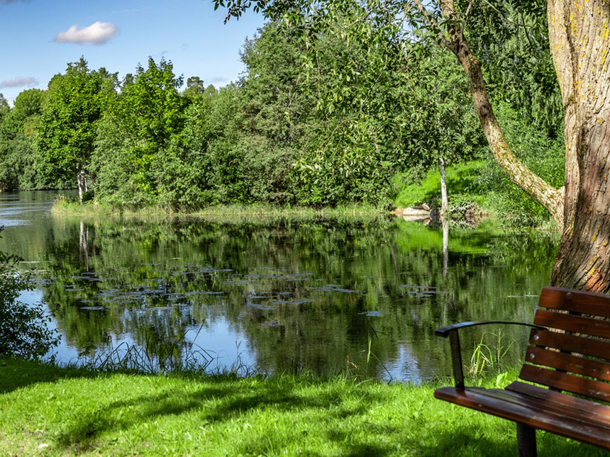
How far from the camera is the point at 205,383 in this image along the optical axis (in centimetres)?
645

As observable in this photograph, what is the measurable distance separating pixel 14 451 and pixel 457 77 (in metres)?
30.2

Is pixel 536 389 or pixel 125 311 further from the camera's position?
pixel 125 311

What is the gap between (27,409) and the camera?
5.50 metres

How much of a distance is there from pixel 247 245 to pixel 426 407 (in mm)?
21654

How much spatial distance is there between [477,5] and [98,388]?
7073 mm

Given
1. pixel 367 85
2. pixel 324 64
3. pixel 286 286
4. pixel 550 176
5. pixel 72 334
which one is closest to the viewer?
pixel 367 85

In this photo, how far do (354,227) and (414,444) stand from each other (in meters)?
29.7

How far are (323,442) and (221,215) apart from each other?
40.2m

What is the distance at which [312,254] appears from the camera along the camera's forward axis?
77.0ft

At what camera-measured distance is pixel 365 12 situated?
8210mm

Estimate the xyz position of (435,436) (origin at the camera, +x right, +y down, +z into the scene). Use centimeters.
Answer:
(89, 143, 466)

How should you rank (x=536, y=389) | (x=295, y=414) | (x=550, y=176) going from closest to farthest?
(x=536, y=389), (x=295, y=414), (x=550, y=176)

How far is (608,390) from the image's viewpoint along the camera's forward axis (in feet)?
12.5

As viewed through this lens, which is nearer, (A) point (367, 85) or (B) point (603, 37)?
(B) point (603, 37)

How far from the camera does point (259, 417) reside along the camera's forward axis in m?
5.08

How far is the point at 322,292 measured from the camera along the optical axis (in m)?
16.3

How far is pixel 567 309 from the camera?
13.3 feet

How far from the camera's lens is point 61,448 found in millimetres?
4685

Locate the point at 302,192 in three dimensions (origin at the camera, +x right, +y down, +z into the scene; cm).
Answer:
(-17, -229, 4246)

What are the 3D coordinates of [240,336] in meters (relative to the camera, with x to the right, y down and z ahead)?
(-1.18, 1.99, 12.27)

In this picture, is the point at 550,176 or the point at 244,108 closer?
the point at 550,176

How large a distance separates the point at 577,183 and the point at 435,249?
18084mm
